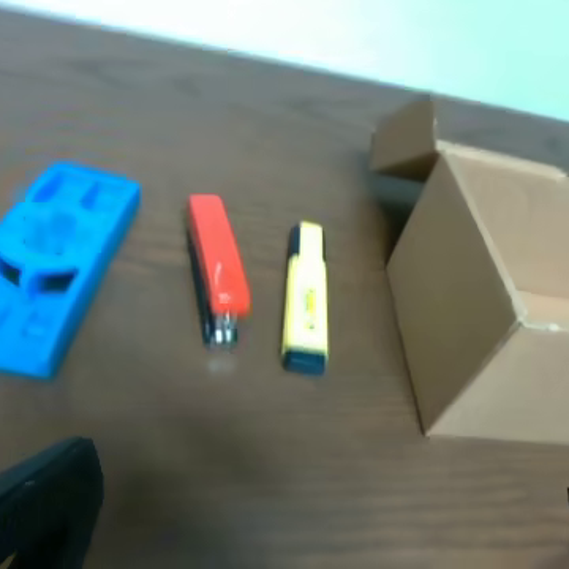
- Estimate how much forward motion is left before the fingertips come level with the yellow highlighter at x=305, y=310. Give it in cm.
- Roughly 19.2 cm
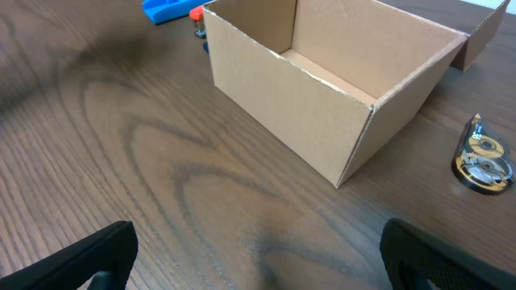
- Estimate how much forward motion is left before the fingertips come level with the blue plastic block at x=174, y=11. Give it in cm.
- Roughly 39.9 cm
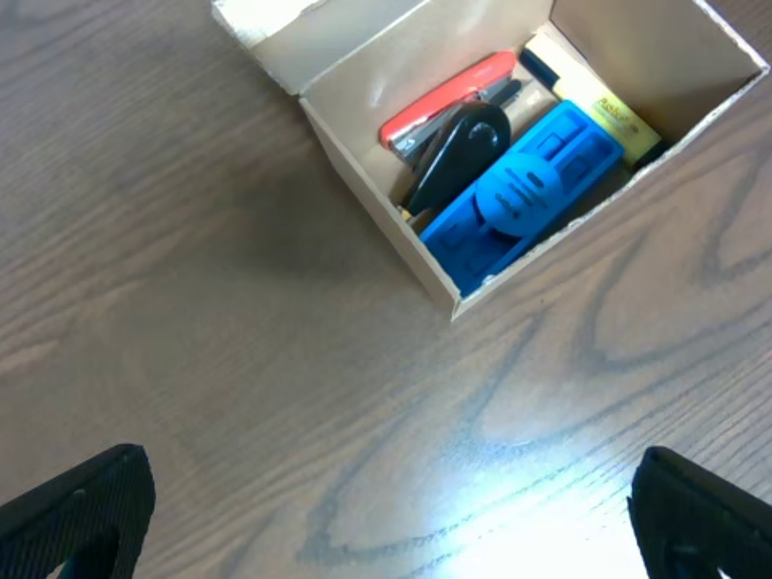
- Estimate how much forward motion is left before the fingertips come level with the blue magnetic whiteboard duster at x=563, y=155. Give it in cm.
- Roughly 26.2 cm
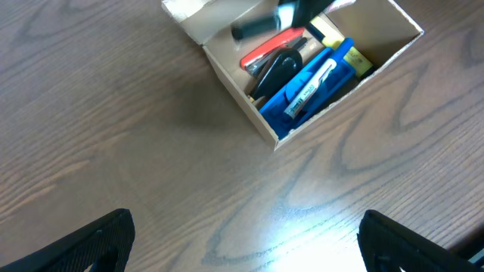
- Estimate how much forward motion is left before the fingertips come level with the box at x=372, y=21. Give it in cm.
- Roughly 25.6 cm
